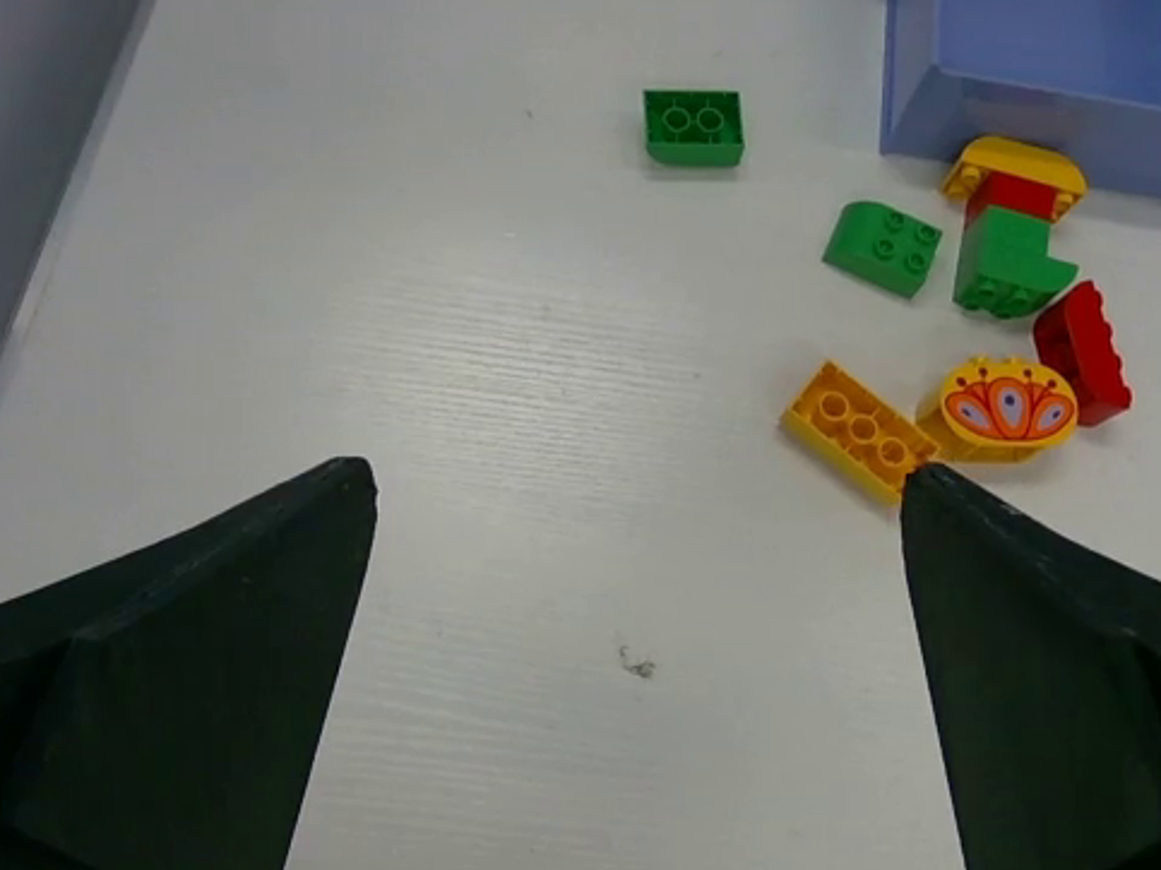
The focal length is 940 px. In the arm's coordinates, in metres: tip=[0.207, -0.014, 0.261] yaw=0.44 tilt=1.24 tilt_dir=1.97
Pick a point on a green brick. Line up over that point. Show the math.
Green brick: at (693, 126)
Going straight down, the gripper lands at: (582, 627)
Error right in the image: about 0.042 m
Error up in the image: about 0.229 m
Image right, in the arm's axes = (cos(yaw), sin(yaw)) = (cos(0.44), sin(0.44)) = (0.905, 0.426)
Image up, in the arm's axes = (-sin(yaw), cos(yaw)) = (-0.426, 0.905)
Move = error right * image right + error up * image up = 0.042 * (0.905, 0.426) + 0.229 * (-0.426, 0.905) = (-0.060, 0.225) m
New position = tip + move = (0.207, -0.014) + (-0.060, 0.225) = (0.147, 0.211) m
Distance to move = sqrt((-0.060)^2 + 0.225^2) = 0.233 m
Lined up already (within 0.02 m)? 0.233 >= 0.02, so no
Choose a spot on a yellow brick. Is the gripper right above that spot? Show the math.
Yellow brick: at (861, 428)
Going straight down, the gripper lands at: (582, 627)
Error right in the image: about 0.117 m
Error up in the image: about 0.085 m
Image right, in the arm's axes = (cos(yaw), sin(yaw)) = (cos(0.44), sin(0.44)) = (0.905, 0.426)
Image up, in the arm's axes = (-sin(yaw), cos(yaw)) = (-0.426, 0.905)
Move = error right * image right + error up * image up = 0.117 * (0.905, 0.426) + 0.085 * (-0.426, 0.905) = (0.070, 0.127) m
New position = tip + move = (0.207, -0.014) + (0.070, 0.127) = (0.277, 0.113) m
Distance to move = sqrt(0.070^2 + 0.127^2) = 0.145 m
Lined up (within 0.02 m)? 0.145 >= 0.02, so no
